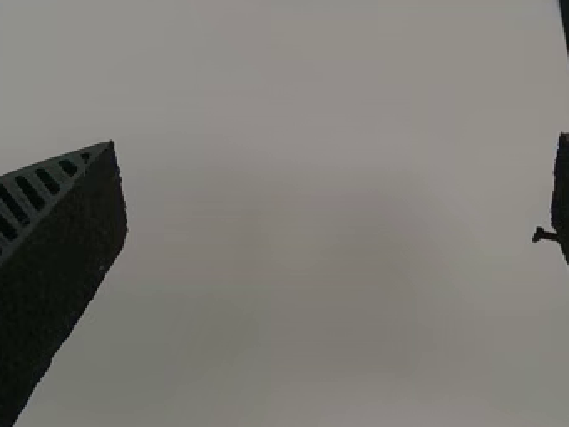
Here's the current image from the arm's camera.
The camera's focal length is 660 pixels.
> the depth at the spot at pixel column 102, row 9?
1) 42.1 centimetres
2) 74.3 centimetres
1) 42.1 centimetres
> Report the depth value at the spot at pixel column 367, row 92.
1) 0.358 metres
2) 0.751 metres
1) 0.358 metres
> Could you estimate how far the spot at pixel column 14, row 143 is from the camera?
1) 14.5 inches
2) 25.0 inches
1) 14.5 inches
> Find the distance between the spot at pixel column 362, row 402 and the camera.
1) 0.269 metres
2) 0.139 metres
1) 0.269 metres
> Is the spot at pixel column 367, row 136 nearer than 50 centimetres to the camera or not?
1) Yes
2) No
1) Yes
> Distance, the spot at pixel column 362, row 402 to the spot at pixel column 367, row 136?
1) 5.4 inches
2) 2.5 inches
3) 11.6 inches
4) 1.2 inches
1) 5.4 inches
